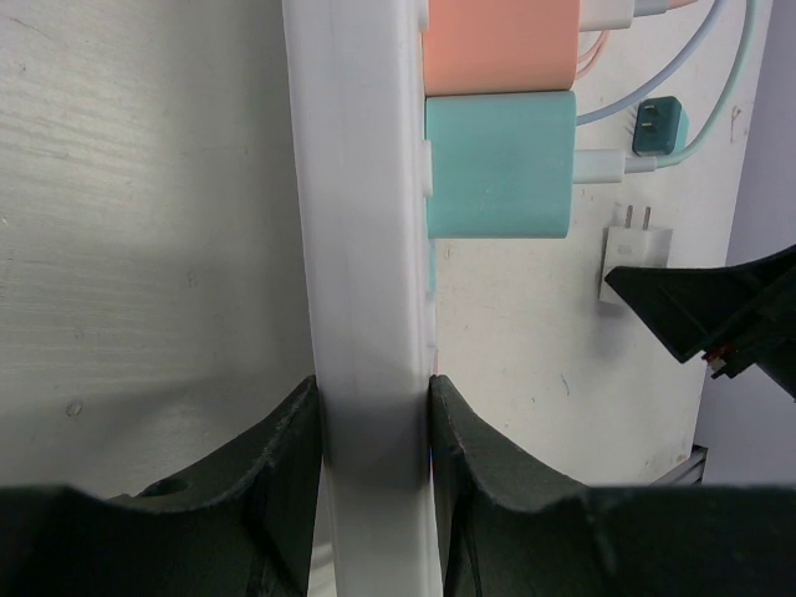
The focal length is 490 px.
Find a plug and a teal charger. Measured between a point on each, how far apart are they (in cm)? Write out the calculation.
Plug: pixel (634, 248), depth ≈ 36.0 cm
Teal charger: pixel (501, 148), depth ≈ 13.3 cm
Offset across the image ≈ 14.5 cm
Depth offset = 36.0 − 13.3 = 22.7 cm
Distance = √(offset across the image² + depth offset²) = √(14.5² + 22.7²) = 26.9 cm
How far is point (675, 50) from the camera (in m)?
0.408
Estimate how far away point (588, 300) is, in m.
0.356
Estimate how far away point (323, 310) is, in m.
0.120
